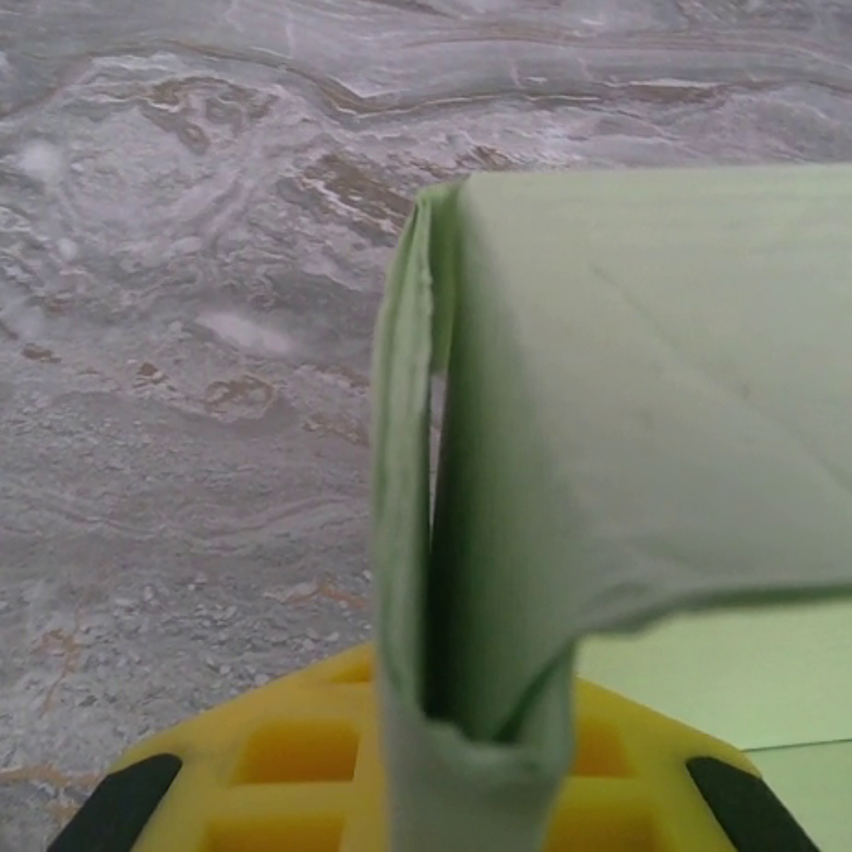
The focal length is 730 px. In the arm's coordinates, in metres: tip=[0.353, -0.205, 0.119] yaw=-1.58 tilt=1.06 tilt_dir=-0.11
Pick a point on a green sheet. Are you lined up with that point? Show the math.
Green sheet: pixel (727, 377)
Where the gripper would land if it went straight down: (357, 789)
Error right in the image: about 0.017 m
Error up in the image: about 0.014 m
Image right, in the arm's axes = (cos(yaw), sin(yaw)) = (cos(-1.58), sin(-1.58)) = (-0.009, -1.000)
Image up, in the arm's axes = (-sin(yaw), cos(yaw)) = (1.000, -0.009)
Move = error right * image right + error up * image up = 0.017 * (-0.009, -1.000) + 0.014 * (1.000, -0.009) = (0.014, -0.017) m
New position = tip + move = (0.353, -0.205) + (0.014, -0.017) = (0.367, -0.222) m
Length of the move = sqrt(0.014^2 + (-0.017)^2) = 0.022 m
Lined up (within 0.02 m)? 0.022 >= 0.02, so no
